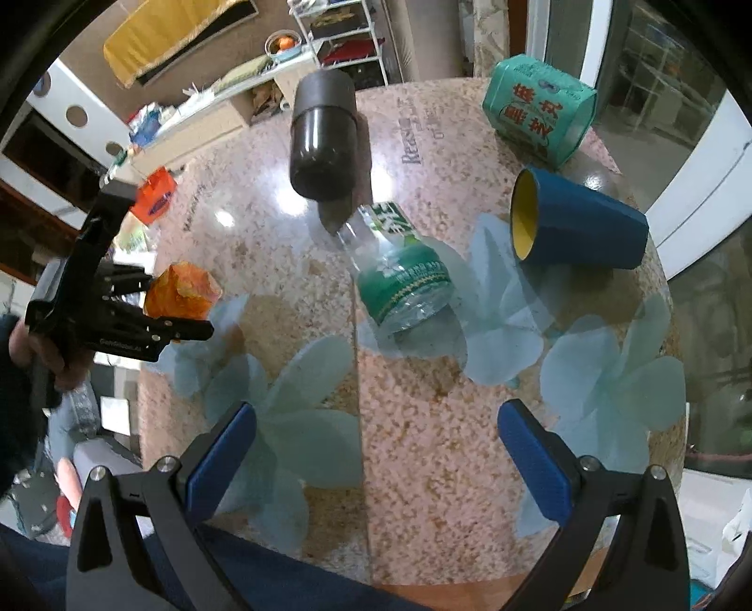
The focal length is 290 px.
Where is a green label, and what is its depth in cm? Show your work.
Pixel: (411, 268)
Endpoints: (363, 302), (438, 256)
Size in pixels = √((438 - 363)² + (302 - 256)²) = 88 px
Actual size ≈ 5.8 cm
Distance from the camera = focal length · actual size / size in pixels = 290 · 5.8 / 88 = 19.1 cm
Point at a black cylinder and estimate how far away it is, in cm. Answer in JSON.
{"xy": [325, 128], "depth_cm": 22.8}
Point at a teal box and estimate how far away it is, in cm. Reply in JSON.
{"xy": [539, 106], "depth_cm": 17.4}
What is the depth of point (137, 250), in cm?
72.6
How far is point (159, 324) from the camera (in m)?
0.19
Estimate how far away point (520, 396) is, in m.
0.20
